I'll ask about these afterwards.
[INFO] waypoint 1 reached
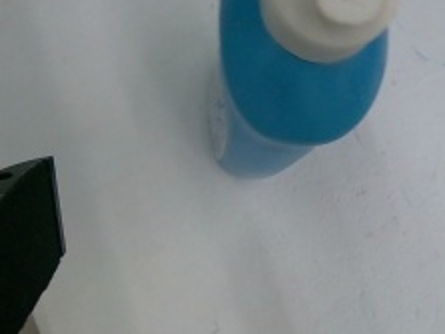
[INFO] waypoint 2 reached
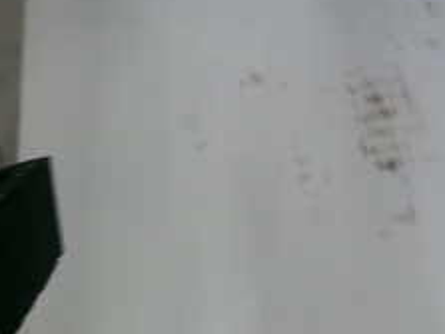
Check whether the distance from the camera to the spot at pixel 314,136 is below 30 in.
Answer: yes
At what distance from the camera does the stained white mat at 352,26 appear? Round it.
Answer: 12 in
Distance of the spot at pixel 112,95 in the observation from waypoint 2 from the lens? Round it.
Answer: 12 in
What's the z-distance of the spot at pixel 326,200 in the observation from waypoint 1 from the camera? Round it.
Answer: 11 in
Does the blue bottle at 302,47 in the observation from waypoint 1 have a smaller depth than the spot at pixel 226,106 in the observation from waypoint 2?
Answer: yes
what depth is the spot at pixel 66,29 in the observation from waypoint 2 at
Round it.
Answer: 12 in
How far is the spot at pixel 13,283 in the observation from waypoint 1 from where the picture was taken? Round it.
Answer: 3 in
